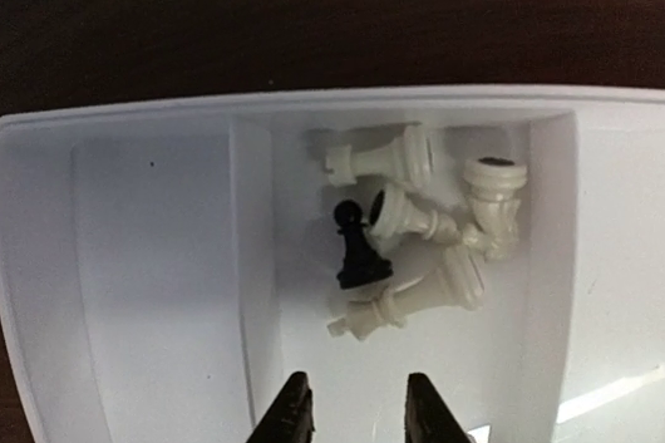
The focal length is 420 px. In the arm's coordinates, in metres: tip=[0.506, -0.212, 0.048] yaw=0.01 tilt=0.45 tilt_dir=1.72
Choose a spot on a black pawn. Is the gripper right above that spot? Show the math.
Black pawn: at (364, 266)
Spot straight below the gripper: (365, 346)
Gap right in the image ≈ -0.001 m
Gap up in the image ≈ 0.027 m
Image right, in the arm's axes = (cos(yaw), sin(yaw)) = (cos(0.01), sin(0.01)) = (1.000, 0.010)
Image up, in the arm's axes = (-sin(yaw), cos(yaw)) = (-0.010, 1.000)
Move = gap right × image right + gap up × image up = -0.001 × (1.000, 0.010) + 0.027 × (-0.010, 1.000) = (-0.001, 0.027) m
Goal = tip + move = (0.506, -0.212) + (-0.001, 0.027) = (0.505, -0.185) m
Length of the move = √((-0.001)² + 0.027²) = 0.027 m
Lined up (within 0.02 m)? 0.027 ≥ 0.02, so no
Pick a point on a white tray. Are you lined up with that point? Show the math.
White tray: at (166, 249)
Spot straight below the gripper: (365, 346)
Gap right in the image ≈ -0.066 m
Gap up in the image ≈ 0.029 m
Image right, in the arm's axes = (cos(yaw), sin(yaw)) = (cos(0.01), sin(0.01)) = (1.000, 0.010)
Image up, in the arm's axes = (-sin(yaw), cos(yaw)) = (-0.010, 1.000)
Move = gap right × image right + gap up × image up = -0.066 × (1.000, 0.010) + 0.029 × (-0.010, 1.000) = (-0.066, 0.028) m
Goal = tip + move = (0.506, -0.212) + (-0.066, 0.028) = (0.440, -0.184) m
Length of the move = √((-0.066)² + 0.028²) = 0.072 m
Lined up (within 0.02 m)? 0.072 ≥ 0.02, so no
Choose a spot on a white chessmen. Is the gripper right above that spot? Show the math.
White chessmen: at (403, 160)
Spot straight below the gripper: (365, 346)
Gap right in the image ≈ 0.010 m
Gap up in the image ≈ 0.056 m
Image right, in the arm's axes = (cos(yaw), sin(yaw)) = (cos(0.01), sin(0.01)) = (1.000, 0.010)
Image up, in the arm's axes = (-sin(yaw), cos(yaw)) = (-0.010, 1.000)
Move = gap right × image right + gap up × image up = 0.010 × (1.000, 0.010) + 0.056 × (-0.010, 1.000) = (0.009, 0.056) m
Goal = tip + move = (0.506, -0.212) + (0.009, 0.056) = (0.515, -0.156) m
Length of the move = √(0.009² + 0.056²) = 0.057 m
Lined up (within 0.02 m)? 0.057 ≥ 0.02, so no
